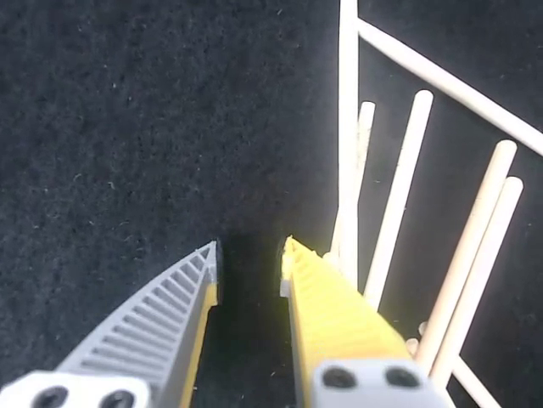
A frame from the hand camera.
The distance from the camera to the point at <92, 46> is 12 centimeters.
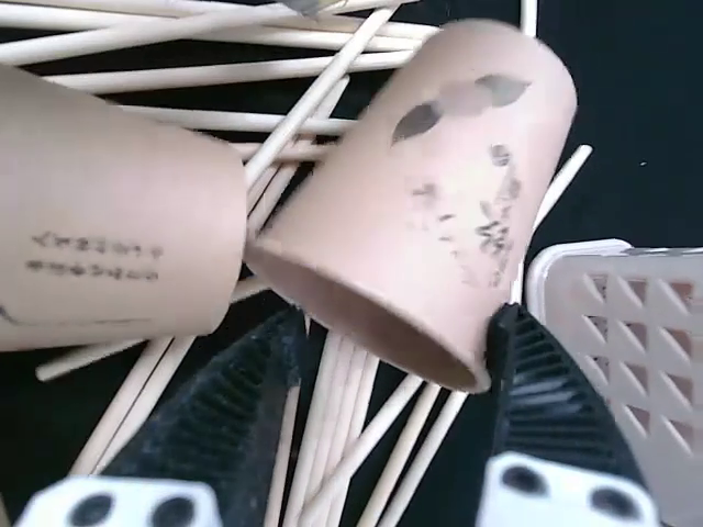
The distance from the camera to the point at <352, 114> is 18 centimeters.
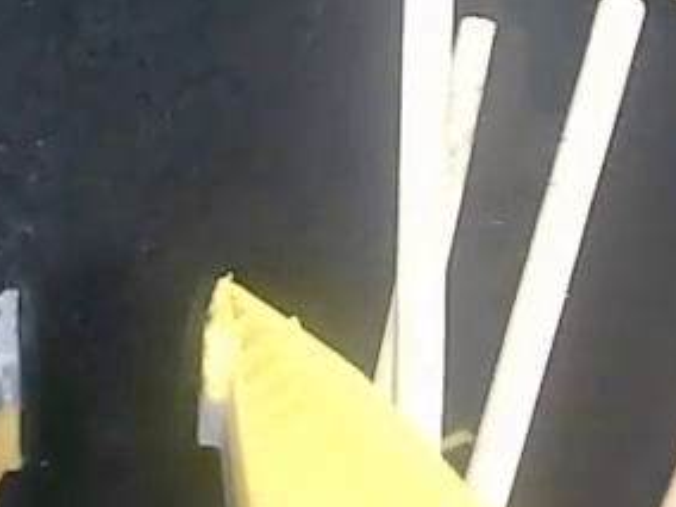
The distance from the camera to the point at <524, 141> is 15 centimeters.
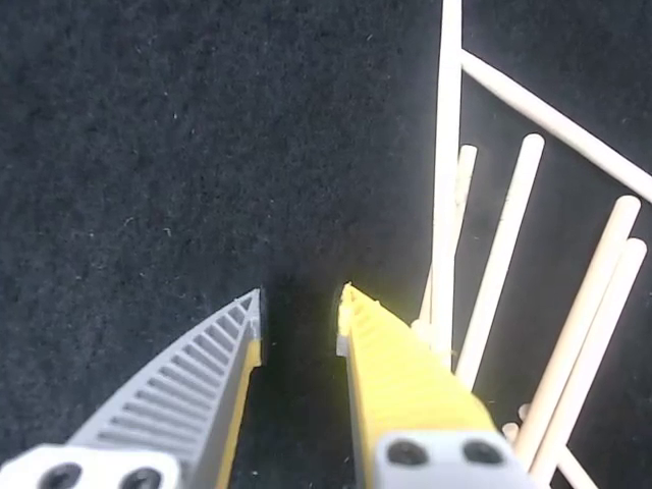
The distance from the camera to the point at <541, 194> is 13 centimeters.
